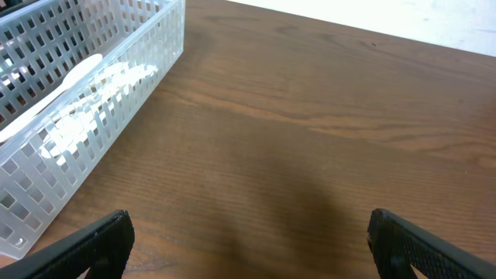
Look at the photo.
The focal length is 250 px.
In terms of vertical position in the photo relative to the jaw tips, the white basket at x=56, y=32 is further up.
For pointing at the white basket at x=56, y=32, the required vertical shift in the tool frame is up.
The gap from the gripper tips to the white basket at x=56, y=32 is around 13.4 inches.
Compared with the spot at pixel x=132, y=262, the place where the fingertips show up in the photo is higher.
